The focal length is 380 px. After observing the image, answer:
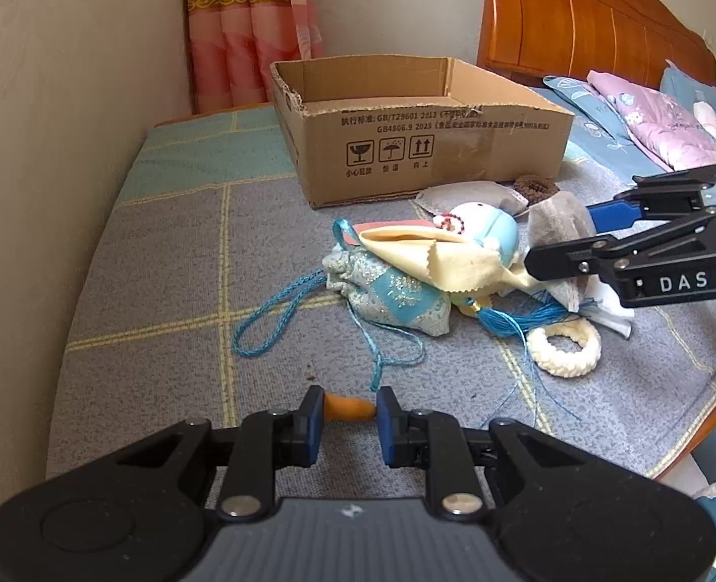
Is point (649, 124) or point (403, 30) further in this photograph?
point (403, 30)

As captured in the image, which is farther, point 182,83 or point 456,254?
point 182,83

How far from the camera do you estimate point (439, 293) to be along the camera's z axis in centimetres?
18.5

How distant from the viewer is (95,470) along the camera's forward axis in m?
0.06

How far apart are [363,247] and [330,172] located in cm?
9.0

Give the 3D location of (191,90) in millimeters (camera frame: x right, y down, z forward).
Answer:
(-379, -467, 717)

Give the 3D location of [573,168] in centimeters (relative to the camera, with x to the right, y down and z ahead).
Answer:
(24.5, -14.1, 36.2)

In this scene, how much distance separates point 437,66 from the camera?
44.5cm

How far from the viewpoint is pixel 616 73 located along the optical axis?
1.08 meters

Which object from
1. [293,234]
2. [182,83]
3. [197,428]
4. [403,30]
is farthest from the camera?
[403,30]

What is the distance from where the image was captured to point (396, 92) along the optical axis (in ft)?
1.50

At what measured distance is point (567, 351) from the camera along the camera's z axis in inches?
7.42

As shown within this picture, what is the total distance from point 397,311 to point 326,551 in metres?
0.15

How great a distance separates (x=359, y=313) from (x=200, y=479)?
0.14 metres

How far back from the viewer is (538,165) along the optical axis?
0.31 metres

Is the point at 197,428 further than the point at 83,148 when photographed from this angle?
No

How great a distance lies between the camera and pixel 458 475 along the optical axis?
6.9 cm

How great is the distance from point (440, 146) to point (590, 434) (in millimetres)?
221

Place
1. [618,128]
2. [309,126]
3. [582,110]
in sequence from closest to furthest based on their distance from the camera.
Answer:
[309,126]
[618,128]
[582,110]

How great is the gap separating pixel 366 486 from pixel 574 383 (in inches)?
4.86

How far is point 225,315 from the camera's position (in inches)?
8.03

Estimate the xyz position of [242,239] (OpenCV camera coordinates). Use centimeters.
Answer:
(-8.0, -3.7, 25.2)

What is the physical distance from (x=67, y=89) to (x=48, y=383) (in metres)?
0.23
